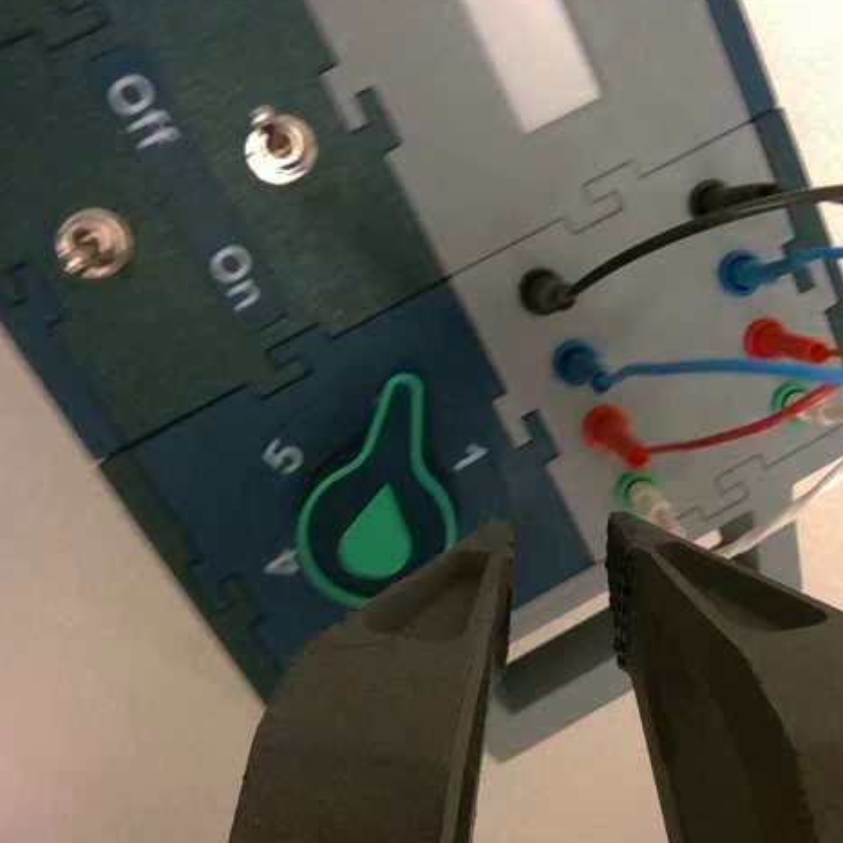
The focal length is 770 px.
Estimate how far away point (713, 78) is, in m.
0.215
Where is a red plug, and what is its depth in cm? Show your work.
Pixel: (608, 431)
Endpoints: (585, 417), (649, 450)
Size in the image = √((649 − 585)² + (450 − 417)²) = 72 px
True size ≈ 2.1 cm
Depth = focal length × true size ÷ size in the image = 770 × 2.1 ÷ 72 = 22.5 cm
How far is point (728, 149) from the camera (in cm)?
21.9
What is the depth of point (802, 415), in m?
0.237
